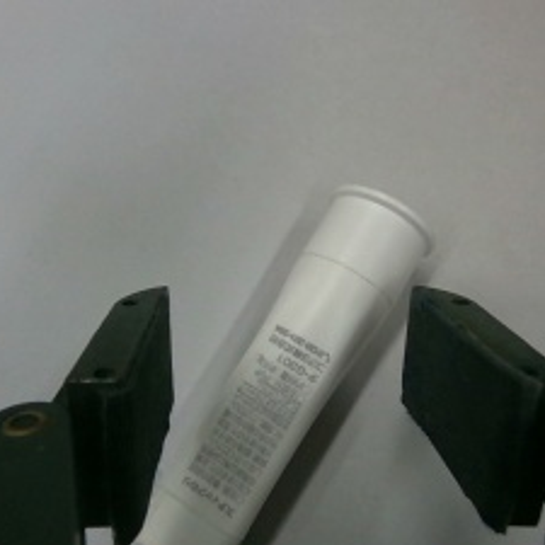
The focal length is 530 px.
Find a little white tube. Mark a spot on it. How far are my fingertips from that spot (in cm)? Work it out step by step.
Where the fingertips would meet: at (291, 325), depth: about 11.4 cm
Little white tube: at (369, 243), depth: about 11.3 cm
Forward = object depth - fingertip depth = 11.3 - 11.4 = -0.1 cm
Right of the fingertips: about 1.7 cm
Down from the fingertips: about -1.8 cm
Straight-line distance = sqrt(forward^2 + right^2 + down^2) = sqrt((-0.1)^2 + 1.7^2 + (-1.8)^2) = 2.5 cm
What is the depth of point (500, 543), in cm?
11.2
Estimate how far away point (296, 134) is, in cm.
15.1
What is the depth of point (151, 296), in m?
0.10
